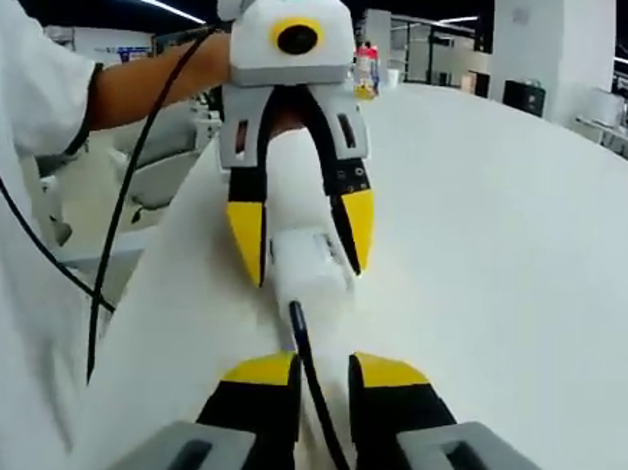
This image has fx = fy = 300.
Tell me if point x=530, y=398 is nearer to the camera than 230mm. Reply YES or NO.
YES

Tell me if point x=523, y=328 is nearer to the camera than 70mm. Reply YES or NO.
NO

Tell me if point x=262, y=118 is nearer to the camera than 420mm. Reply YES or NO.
YES

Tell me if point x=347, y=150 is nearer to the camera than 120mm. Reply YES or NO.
NO

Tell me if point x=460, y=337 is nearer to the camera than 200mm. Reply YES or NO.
YES

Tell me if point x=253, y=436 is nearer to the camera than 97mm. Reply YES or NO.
YES

